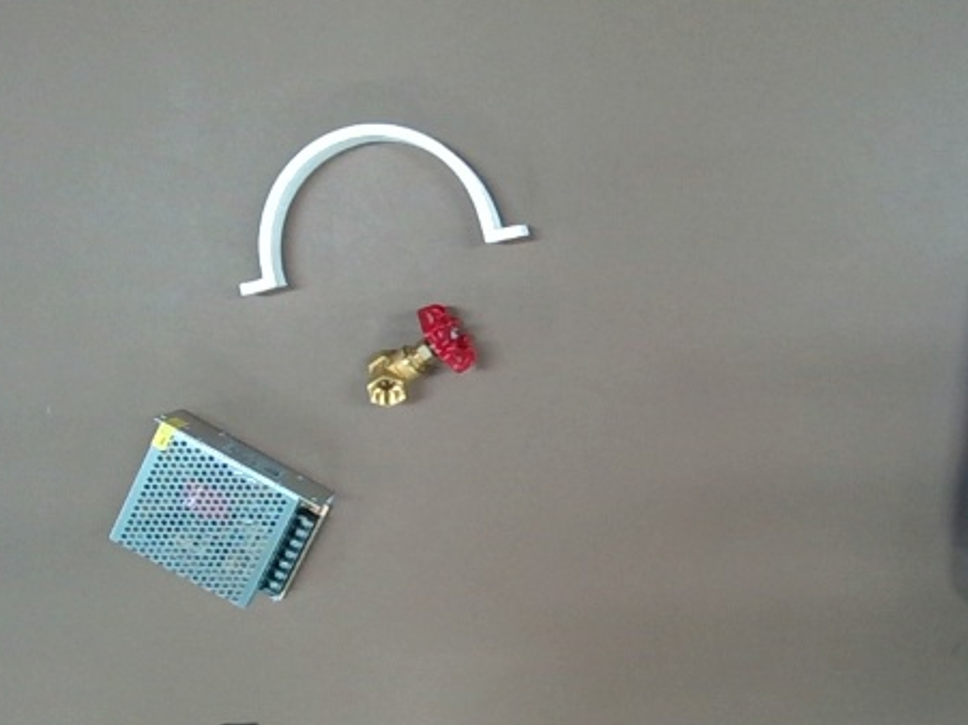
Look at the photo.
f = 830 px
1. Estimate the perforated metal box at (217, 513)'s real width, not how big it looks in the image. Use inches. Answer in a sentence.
The real-world width of the perforated metal box at (217, 513) is close to 5.0 in.
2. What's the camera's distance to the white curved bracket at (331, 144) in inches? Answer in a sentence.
Relative to the camera, the white curved bracket at (331, 144) sits at a depth of 21.5 in.
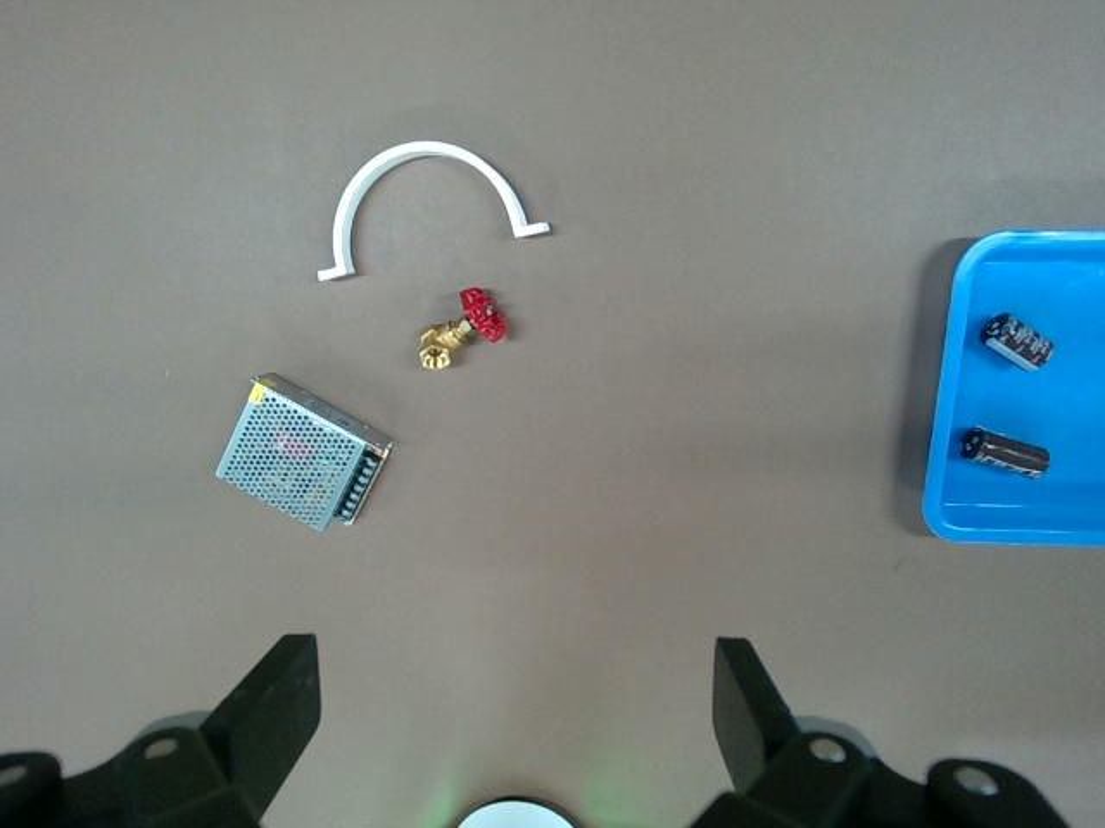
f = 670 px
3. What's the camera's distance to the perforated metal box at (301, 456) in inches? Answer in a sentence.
Relative to the camera, the perforated metal box at (301, 456) sits at a depth of 23.4 in.
